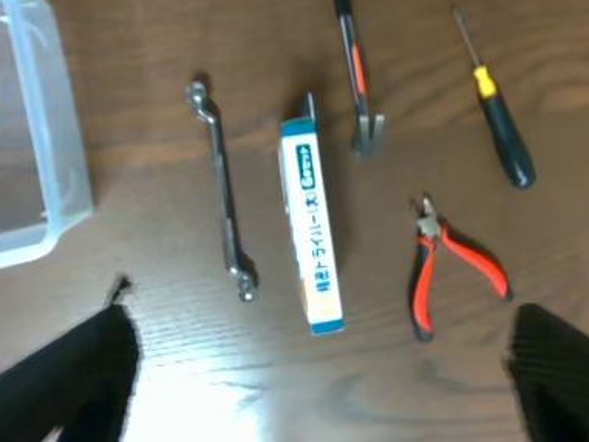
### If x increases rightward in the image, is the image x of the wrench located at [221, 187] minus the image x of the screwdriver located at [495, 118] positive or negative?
negative

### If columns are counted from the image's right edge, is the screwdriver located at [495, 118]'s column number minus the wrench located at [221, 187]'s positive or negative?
negative

